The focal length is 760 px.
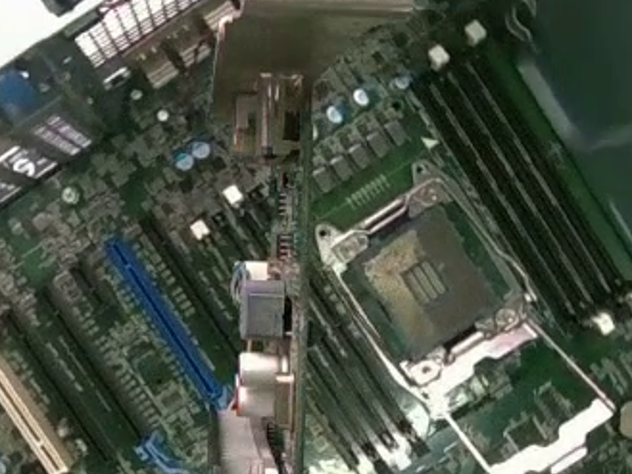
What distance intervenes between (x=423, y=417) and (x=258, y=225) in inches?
4.85

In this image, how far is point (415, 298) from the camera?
374 millimetres

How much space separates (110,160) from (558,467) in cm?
24.2

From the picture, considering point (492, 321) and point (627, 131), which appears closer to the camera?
point (627, 131)

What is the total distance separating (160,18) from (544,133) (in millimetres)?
191

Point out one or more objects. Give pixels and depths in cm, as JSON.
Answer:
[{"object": "green motherboard", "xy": [120, 202], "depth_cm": 35.8}]

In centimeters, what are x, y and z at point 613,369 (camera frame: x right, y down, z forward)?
(14.4, 6.5, 38.7)

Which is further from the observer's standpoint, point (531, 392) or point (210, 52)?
point (531, 392)

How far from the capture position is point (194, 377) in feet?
1.159

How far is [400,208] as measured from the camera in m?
0.373

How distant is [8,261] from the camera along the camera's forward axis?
35.2 cm

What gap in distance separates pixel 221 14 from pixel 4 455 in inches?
9.18

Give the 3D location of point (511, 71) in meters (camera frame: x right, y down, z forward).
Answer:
(0.092, -0.078, 0.382)

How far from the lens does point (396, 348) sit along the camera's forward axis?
372 mm

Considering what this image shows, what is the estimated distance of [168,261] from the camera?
0.351 metres

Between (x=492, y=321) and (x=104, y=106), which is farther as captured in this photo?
(x=492, y=321)

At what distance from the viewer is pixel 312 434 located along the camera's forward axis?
368mm

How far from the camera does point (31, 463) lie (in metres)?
0.351
